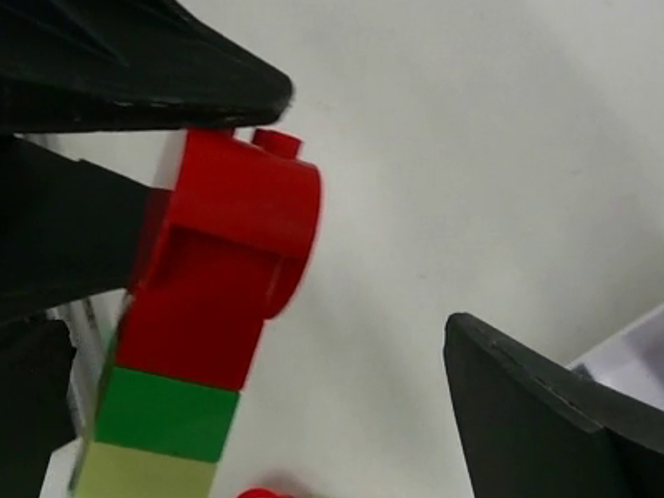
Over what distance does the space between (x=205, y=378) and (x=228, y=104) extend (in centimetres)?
6.5

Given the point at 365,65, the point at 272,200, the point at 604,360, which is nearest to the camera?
the point at 272,200

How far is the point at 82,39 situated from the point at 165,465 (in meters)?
0.100

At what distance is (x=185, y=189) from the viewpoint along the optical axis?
0.135m

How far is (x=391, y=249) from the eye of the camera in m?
0.421

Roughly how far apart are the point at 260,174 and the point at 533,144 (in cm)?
30.9

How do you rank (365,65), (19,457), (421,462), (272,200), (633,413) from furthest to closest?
(365,65), (421,462), (272,200), (19,457), (633,413)

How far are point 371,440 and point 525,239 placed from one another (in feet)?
0.488

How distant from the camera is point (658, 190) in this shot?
381mm

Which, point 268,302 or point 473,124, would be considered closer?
point 268,302

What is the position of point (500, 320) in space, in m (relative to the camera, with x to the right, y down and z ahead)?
(0.096, 0.041, 0.387)

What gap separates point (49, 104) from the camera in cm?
12.5

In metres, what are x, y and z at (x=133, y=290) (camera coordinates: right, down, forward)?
(-0.047, 0.010, 0.154)

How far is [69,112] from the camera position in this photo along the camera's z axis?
0.127 meters

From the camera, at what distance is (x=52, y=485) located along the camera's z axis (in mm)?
443

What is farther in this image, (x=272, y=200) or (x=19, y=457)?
(x=272, y=200)

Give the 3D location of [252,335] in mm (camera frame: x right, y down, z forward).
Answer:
(-19, 21, 157)

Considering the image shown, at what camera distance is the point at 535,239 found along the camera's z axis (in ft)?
1.295

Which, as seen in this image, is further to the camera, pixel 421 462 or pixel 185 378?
pixel 421 462

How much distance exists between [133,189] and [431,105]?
28.7 cm

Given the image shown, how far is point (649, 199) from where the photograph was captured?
382mm

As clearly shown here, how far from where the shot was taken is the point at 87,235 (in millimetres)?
180

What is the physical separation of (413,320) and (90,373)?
0.801 ft
